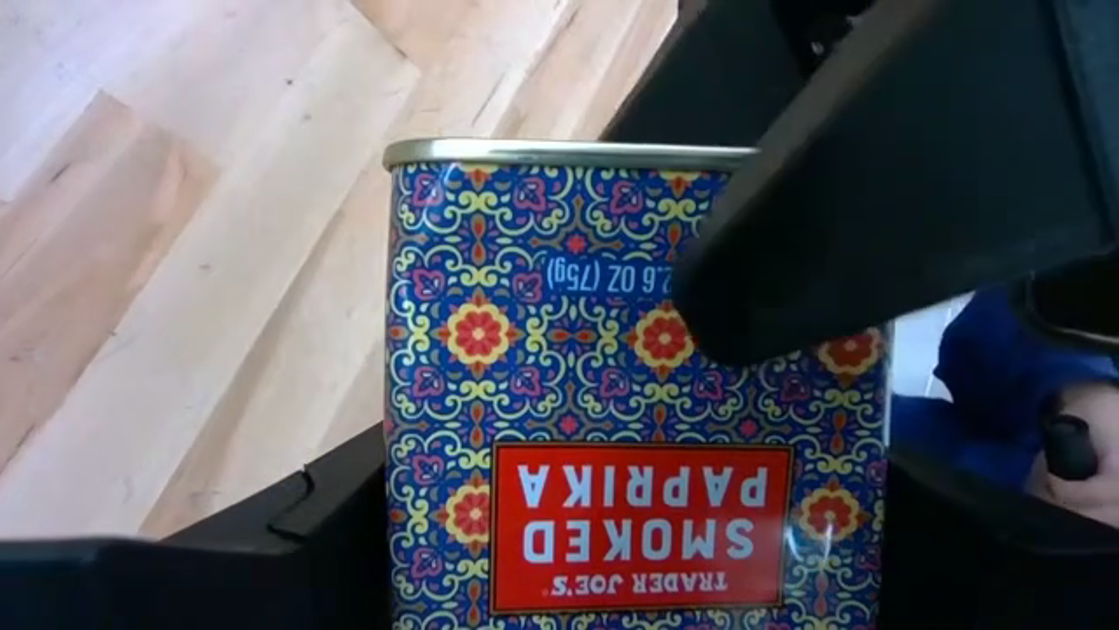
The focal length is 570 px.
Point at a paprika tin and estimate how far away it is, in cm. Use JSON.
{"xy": [630, 394], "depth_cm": 6.6}
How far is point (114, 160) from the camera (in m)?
0.200
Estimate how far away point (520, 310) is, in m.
0.064
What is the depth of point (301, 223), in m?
0.243
